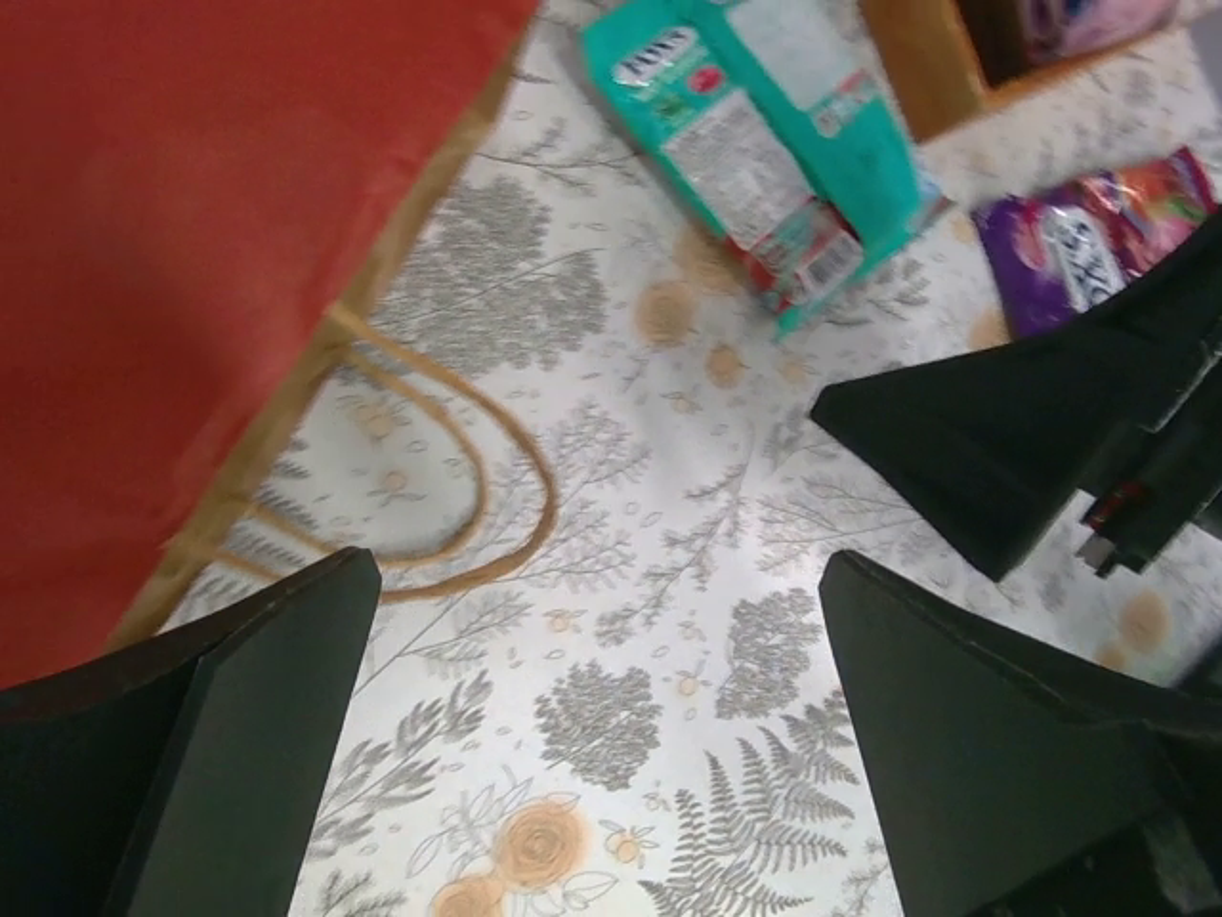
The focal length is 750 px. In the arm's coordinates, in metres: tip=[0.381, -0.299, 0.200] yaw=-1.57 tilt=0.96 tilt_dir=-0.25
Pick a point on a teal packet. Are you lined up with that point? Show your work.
Teal packet: pixel (669, 86)
Going straight down, the gripper lands at: (459, 528)
Offset right in the picture: about 0.087 m
Offset up in the picture: about 0.201 m
Picture right, in the arm's axes = (cos(yaw), sin(yaw)) = (cos(-1.57), sin(-1.57)) = (0.001, -1.000)
Picture up, in the arm's axes = (-sin(yaw), cos(yaw)) = (1.000, 0.001)
Move = offset right * picture right + offset up * picture up = 0.087 * (0.001, -1.000) + 0.201 * (1.000, 0.001) = (0.201, -0.087) m
Goal = tip + move = (0.381, -0.299) + (0.201, -0.087) = (0.582, -0.386) m
Distance to move = sqrt(0.201^2 + (-0.087)^2) = 0.219 m
Lined up (within 0.02 m)? 0.219 >= 0.02, so no
